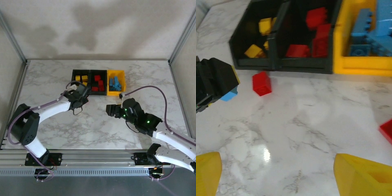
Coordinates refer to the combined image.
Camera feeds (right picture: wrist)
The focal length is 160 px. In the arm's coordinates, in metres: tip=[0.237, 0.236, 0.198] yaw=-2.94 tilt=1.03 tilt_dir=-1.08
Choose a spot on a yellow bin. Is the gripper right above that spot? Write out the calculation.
Yellow bin: at (370, 65)
Going straight down, the gripper lands at: (331, 181)
Error right in the picture ≈ 0.092 m
Error up in the picture ≈ 0.155 m
Picture right, in the arm's axes = (cos(yaw), sin(yaw)) = (cos(-2.94), sin(-2.94)) = (-0.980, -0.200)
Picture up, in the arm's axes = (-sin(yaw), cos(yaw)) = (0.200, -0.980)
Move = error right * picture right + error up * picture up = 0.092 * (-0.980, -0.200) + 0.155 * (0.200, -0.980) = (-0.059, -0.170) m
New position = tip + move = (0.237, 0.236) + (-0.059, -0.170) = (0.178, 0.066) m
Distance to move = sqrt((-0.059)^2 + (-0.170)^2) = 0.180 m
Lined up (within 0.02 m)? 0.180 >= 0.02, so no
